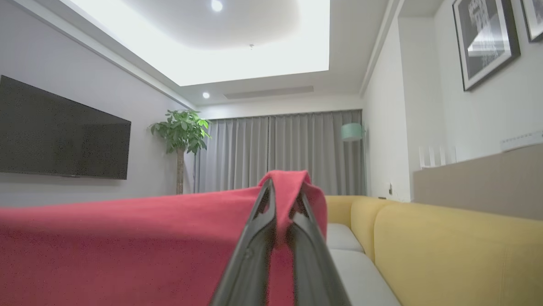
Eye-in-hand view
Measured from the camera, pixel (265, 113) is 4.0 m away.
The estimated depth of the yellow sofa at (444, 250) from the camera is 0.6 m.
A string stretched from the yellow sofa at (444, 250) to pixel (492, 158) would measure 0.5 m.
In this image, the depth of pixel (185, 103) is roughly 4.0 m.
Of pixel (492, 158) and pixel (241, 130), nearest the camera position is pixel (492, 158).
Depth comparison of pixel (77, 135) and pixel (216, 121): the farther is pixel (216, 121).
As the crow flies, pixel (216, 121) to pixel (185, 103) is 0.6 m.
